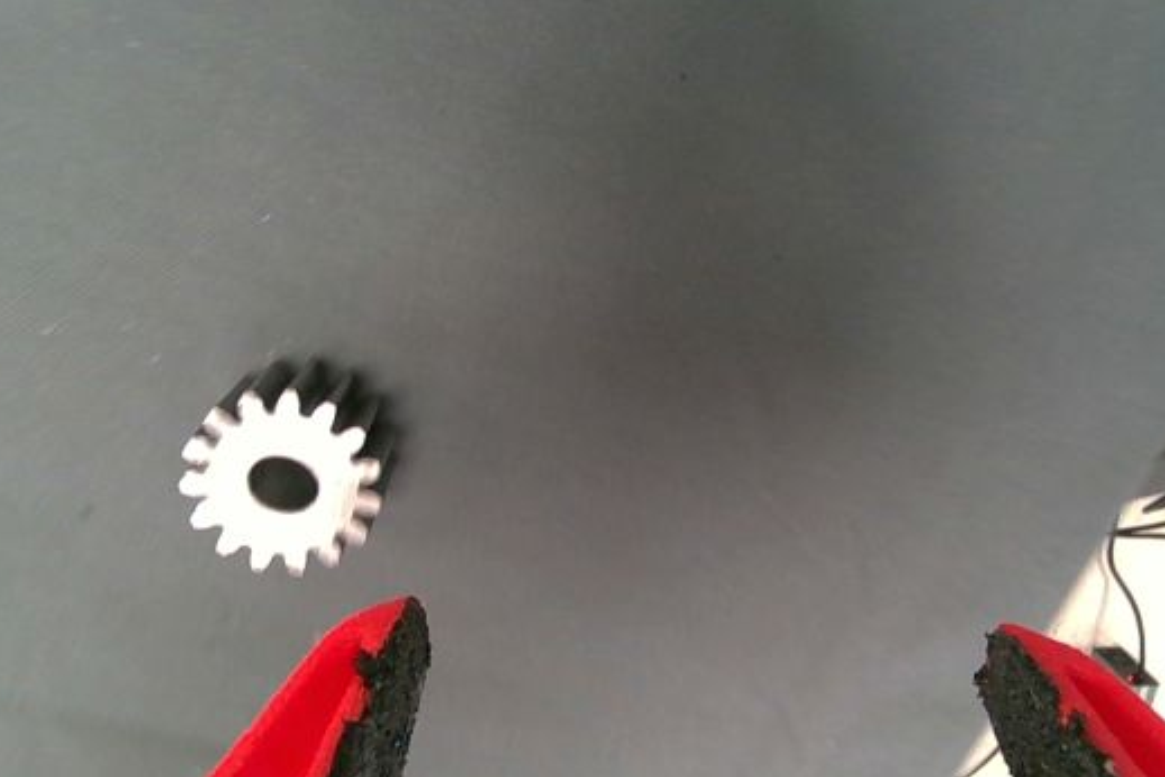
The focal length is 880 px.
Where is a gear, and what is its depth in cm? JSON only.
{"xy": [288, 456], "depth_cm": 18.8}
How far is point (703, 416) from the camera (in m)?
0.215
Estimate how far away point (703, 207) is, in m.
0.196
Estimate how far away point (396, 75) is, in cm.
17.8
